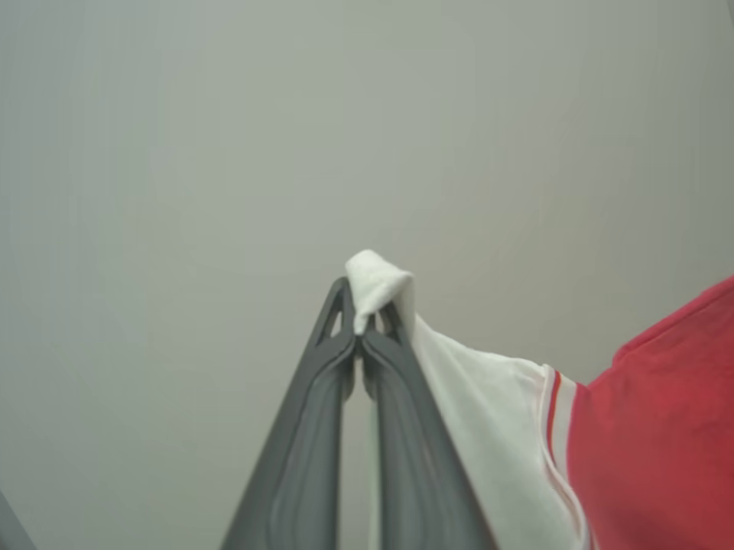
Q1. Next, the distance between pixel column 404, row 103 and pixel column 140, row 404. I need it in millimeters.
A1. Around 422 millimeters.

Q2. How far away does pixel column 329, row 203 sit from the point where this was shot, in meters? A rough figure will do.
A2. Pixel column 329, row 203 sits about 0.40 meters away.

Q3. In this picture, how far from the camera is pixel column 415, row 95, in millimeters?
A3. It's roughly 410 millimeters from the lens.

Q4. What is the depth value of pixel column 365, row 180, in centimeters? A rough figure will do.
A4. The depth is 41 centimeters.

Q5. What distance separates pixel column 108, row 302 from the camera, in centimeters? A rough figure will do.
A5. Somewhere near 36 centimeters.

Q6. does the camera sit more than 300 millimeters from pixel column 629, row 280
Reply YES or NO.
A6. YES.

